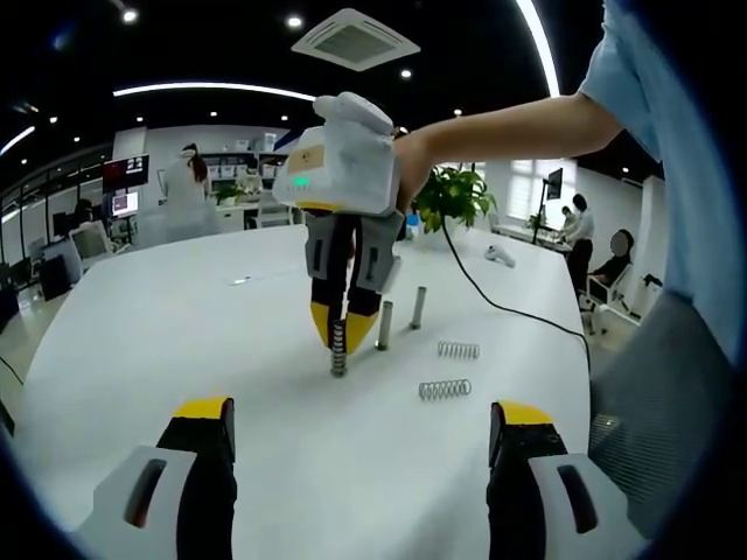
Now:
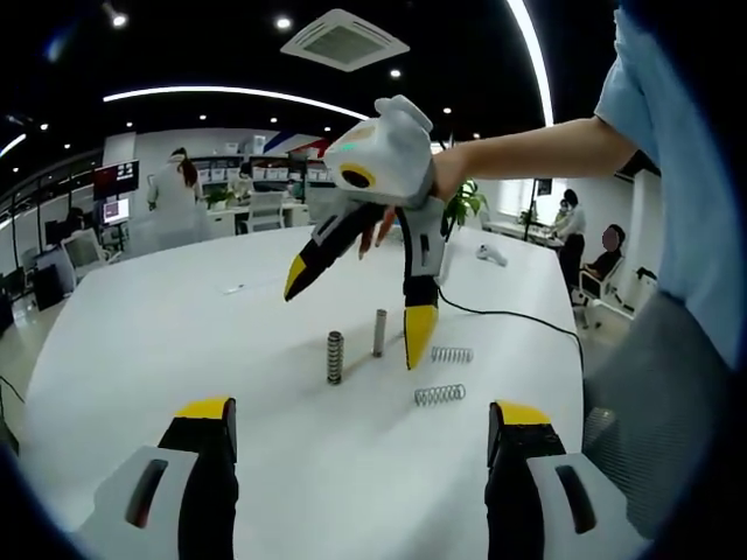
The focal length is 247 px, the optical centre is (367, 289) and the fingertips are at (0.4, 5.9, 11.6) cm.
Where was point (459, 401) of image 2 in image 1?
[464, 396]
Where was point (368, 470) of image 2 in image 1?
[368, 465]
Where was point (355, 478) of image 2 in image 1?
[354, 474]
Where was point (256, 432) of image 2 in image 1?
[257, 426]
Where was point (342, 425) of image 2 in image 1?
[344, 418]
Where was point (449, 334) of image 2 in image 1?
[457, 330]
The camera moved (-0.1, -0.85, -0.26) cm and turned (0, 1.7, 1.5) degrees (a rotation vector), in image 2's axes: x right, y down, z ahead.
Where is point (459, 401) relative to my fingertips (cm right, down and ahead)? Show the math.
Same point in image 1: (464, 396)
Lens distortion: too large to triangulate
Depth ≈ 22.0 cm
Right of the camera ≈ 9.3 cm
Down from the camera ≈ 11.3 cm
Offset = (right, down, depth) − fingertips = (9.3, 11.3, 22.0) − (0.4, 5.9, 11.6) = (8.9, 5.4, 10.4) cm
Between the fingers? no
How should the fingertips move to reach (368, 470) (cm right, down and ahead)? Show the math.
Same point in image 1: (368, 465)
Lens distortion: too large to triangulate
Depth ≈ 14.9 cm
Right of the camera ≈ 0.1 cm
Down from the camera ≈ 13.5 cm
Offset = (right, down, depth) − fingertips = (0.1, 13.5, 14.9) − (0.4, 5.9, 11.6) = (-0.3, 7.6, 3.3) cm
Between the fingers? no
